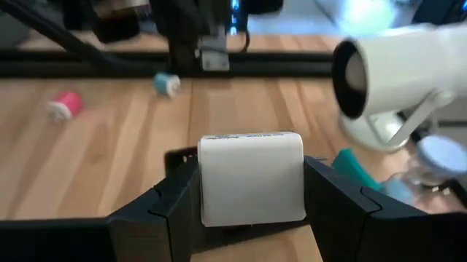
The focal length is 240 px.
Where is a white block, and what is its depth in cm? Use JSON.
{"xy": [250, 163], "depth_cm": 9.9}
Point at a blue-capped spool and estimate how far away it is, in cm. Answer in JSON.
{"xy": [166, 81], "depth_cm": 40.1}
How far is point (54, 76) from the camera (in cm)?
42.7
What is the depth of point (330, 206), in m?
0.07
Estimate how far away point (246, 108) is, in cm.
40.5
